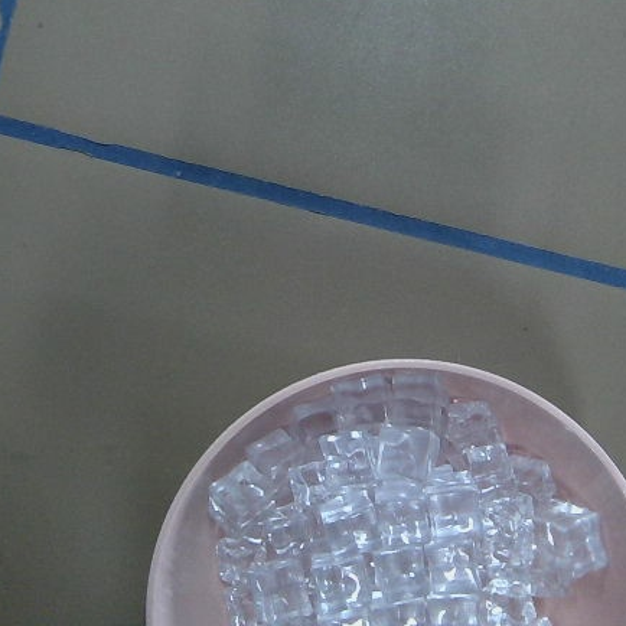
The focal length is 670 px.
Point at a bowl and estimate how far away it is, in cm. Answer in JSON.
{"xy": [620, 596], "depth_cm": 28.0}
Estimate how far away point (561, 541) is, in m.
0.298
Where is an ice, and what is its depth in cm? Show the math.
Pixel: (398, 567)
Opposite edges: (396, 547), (404, 598)
Apparent size = √((404 - 396)² + (598 - 547)²) = 52 px
Real size ≈ 2.3 cm
Distance = focal length · real size / apparent size = 670 · 2.3 / 52 = 29.6 cm
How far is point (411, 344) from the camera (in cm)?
35.8
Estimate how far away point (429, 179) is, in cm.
35.8
